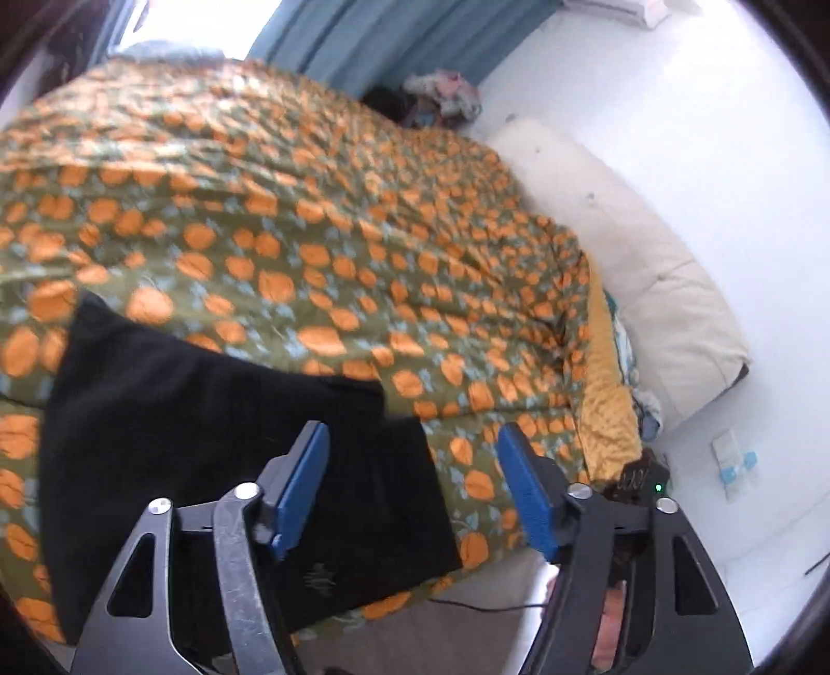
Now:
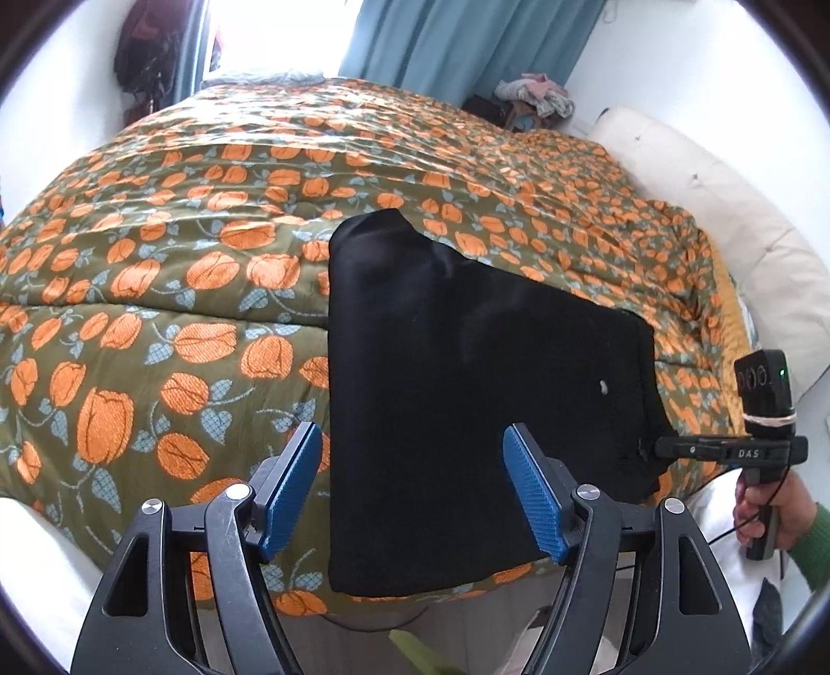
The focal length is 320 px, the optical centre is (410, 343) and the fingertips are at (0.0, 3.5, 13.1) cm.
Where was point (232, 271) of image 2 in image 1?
[32, 354]
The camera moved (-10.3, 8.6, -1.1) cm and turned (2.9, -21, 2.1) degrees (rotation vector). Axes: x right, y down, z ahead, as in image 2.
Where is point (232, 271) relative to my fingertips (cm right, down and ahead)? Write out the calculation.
Match in image 1: (32, 354)
Lens distortion: too large to triangulate
Depth by eye ~ 22.6 cm
Right of the camera ~ -14.4 cm
Down from the camera ~ -5.9 cm
Offset = (right, down, depth) - fingertips = (-14.4, -5.9, 22.6) - (0.0, 3.5, 13.1) = (-14.4, -9.4, 9.5) cm
Would the fingertips close on that exact spot? no
